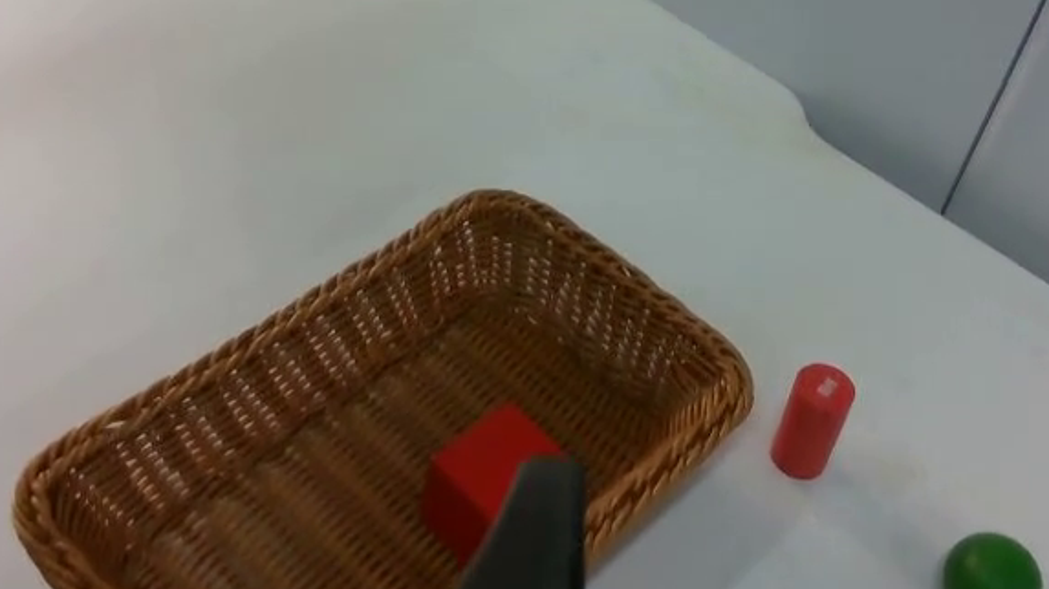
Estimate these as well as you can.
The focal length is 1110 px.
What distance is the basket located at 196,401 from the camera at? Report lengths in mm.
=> Roughly 506 mm
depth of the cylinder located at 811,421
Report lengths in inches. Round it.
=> Roughly 22 in
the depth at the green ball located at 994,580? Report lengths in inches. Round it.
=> Roughly 20 in
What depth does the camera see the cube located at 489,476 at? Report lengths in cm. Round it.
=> Roughly 48 cm
